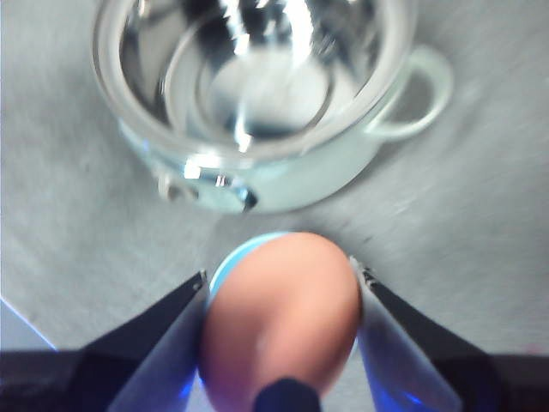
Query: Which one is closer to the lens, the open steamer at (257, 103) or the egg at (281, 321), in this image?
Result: egg
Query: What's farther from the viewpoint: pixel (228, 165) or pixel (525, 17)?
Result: pixel (525, 17)
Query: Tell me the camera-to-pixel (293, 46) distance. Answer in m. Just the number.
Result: 0.385
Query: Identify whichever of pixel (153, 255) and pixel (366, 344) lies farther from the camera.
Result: pixel (153, 255)
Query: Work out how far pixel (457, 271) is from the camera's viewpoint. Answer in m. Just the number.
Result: 0.346
